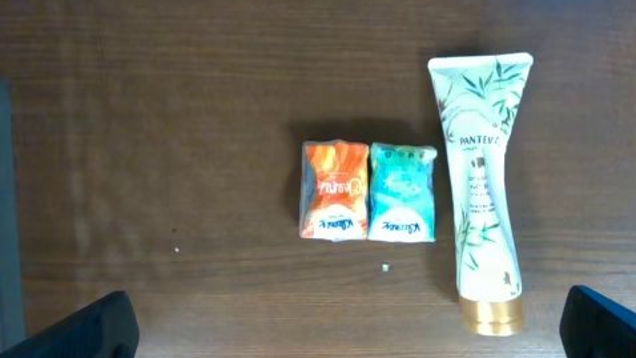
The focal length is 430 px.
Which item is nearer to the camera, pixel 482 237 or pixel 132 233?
pixel 482 237

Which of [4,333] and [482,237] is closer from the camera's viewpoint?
[482,237]

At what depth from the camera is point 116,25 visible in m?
0.353

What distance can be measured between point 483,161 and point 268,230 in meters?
0.180

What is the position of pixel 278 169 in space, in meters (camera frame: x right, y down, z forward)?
(-0.031, -0.008, 0.358)

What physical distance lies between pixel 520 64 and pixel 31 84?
15.10 inches

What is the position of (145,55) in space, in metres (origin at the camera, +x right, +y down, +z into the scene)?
(-0.138, -0.100, 0.354)

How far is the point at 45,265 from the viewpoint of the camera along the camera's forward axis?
1.225ft

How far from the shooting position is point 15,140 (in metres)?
0.365

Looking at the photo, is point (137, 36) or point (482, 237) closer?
point (482, 237)

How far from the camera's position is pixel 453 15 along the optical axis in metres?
0.340

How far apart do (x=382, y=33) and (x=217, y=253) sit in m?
0.225

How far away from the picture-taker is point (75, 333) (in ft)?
0.262

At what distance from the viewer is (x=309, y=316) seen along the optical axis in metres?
0.368

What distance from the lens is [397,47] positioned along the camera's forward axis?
1.131 feet

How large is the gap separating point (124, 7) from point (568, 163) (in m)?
0.387

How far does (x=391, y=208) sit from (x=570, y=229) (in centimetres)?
16.2

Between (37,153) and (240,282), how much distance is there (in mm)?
194

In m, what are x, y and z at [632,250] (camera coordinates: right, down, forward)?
(0.271, 0.062, 0.352)

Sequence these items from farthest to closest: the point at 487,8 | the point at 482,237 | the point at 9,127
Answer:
the point at 9,127 → the point at 487,8 → the point at 482,237

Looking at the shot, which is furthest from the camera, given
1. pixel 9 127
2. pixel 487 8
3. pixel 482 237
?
pixel 9 127

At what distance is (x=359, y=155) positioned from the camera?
327 mm

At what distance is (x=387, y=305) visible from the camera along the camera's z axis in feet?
1.196
